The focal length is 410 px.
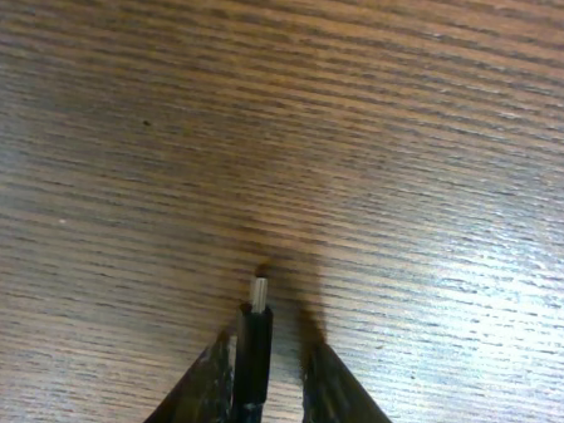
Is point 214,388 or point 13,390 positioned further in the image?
point 13,390

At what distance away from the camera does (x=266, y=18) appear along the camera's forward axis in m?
0.069

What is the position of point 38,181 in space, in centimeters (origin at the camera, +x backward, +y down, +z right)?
(-8.0, -0.6, -4.9)

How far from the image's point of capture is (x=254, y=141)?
7.7 centimetres

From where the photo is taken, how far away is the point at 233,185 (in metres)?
0.080

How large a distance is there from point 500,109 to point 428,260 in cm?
3.2

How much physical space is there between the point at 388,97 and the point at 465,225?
0.101ft

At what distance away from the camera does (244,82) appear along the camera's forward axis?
7.3 cm

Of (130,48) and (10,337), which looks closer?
(130,48)

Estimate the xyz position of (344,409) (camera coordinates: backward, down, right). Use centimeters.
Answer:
(-6.2, 3.0, 1.0)

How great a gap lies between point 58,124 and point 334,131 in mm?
52

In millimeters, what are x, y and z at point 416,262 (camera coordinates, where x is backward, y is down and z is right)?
(-86, 11, 28)

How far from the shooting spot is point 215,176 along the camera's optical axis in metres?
0.080

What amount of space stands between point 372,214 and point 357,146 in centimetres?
1.4

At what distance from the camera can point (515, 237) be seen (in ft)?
0.276

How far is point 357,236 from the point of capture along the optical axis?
0.084m

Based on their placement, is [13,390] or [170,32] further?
[13,390]

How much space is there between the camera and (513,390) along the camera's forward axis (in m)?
0.099

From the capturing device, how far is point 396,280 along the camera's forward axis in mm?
88
